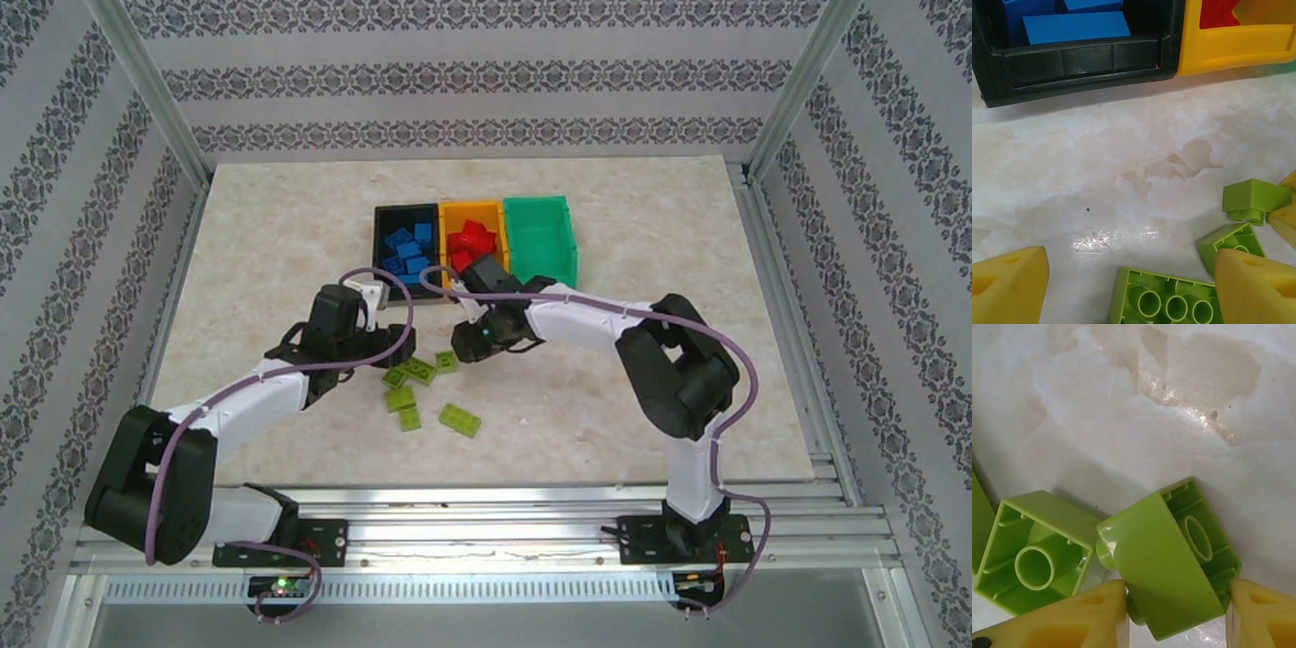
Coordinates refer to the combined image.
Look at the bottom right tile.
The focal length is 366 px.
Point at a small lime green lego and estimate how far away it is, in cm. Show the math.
Position in the image: (1165, 565)
Edges: (1139, 502), (1205, 622)
Span in the image = √((1205 − 1139)² + (622 − 502)²) = 137 px
Actual span ≈ 3.1 cm
Depth = focal length × actual span ÷ span in the image = 366 × 3.1 ÷ 137 = 8.3 cm
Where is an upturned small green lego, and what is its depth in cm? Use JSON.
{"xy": [1031, 556], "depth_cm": 10.8}
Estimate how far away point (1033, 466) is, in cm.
12.8
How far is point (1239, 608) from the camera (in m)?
0.074
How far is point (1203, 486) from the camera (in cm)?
11.3
